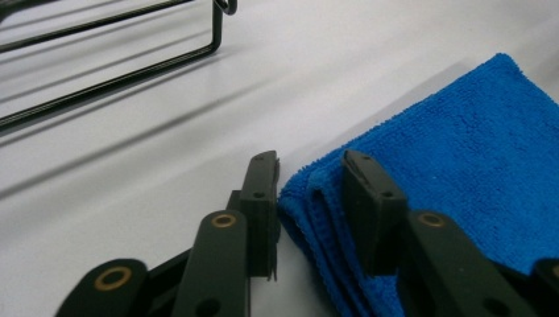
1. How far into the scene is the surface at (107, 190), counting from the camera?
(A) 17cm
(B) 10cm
B
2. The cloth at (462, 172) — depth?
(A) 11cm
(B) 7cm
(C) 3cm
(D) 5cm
A
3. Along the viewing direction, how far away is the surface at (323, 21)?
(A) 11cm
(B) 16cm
B
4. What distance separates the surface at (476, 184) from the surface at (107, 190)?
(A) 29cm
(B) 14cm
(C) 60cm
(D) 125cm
B
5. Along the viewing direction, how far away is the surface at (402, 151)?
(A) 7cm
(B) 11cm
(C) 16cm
B
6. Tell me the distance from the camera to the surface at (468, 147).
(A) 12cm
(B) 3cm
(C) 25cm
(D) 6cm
A
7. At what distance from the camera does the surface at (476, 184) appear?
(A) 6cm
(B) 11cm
B
